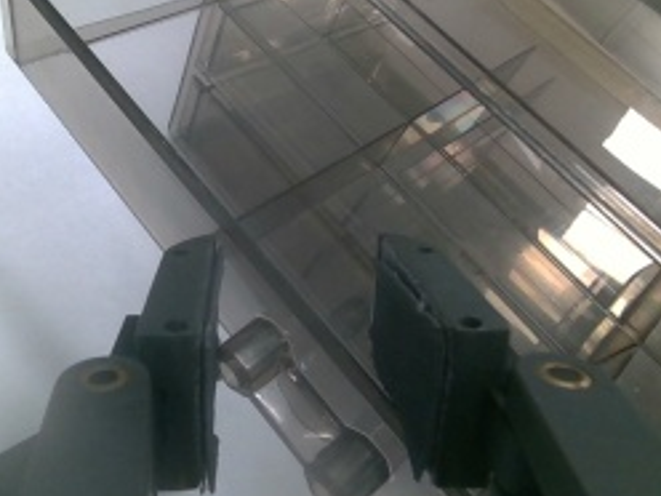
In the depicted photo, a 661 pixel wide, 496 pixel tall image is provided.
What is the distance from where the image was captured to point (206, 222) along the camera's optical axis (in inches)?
3.78

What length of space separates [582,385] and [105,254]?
161 millimetres

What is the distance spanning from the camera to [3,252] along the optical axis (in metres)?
0.177

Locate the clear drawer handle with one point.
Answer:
(299, 414)

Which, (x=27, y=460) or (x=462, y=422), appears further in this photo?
(x=462, y=422)

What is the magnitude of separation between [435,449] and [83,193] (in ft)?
0.542

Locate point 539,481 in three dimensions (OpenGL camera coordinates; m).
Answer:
(0.022, -0.025, -0.064)

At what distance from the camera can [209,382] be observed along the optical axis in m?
0.076

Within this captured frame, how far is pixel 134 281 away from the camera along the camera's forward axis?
19.0 cm

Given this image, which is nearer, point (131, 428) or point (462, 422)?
point (131, 428)

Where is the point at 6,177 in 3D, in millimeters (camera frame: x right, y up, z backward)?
(-115, 25, -191)

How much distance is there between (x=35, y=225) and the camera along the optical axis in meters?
0.186

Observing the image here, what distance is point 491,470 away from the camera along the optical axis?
79 millimetres

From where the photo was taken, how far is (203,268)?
88 millimetres

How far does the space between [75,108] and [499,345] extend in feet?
0.308

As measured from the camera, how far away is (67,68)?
0.103 m

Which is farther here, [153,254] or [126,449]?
[153,254]

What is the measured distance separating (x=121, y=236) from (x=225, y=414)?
72 mm
